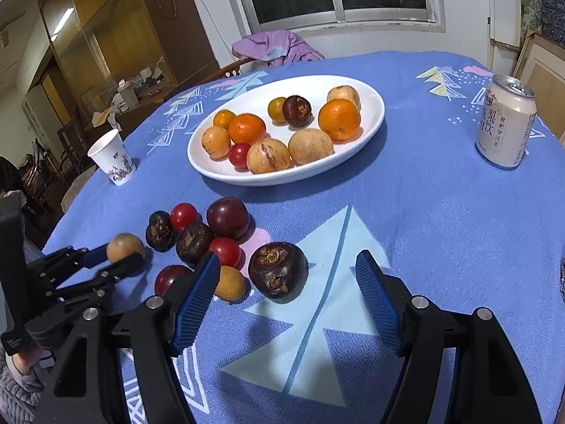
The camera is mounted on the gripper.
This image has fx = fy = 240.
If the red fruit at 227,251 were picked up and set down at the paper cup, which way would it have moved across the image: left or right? left
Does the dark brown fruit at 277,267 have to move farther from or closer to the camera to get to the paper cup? farther
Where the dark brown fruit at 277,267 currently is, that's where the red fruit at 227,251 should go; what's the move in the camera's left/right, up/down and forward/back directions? right by 0.041m, then down by 0.005m, then back by 0.022m
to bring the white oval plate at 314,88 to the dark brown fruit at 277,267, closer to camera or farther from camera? closer
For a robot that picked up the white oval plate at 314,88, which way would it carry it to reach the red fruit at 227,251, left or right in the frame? left
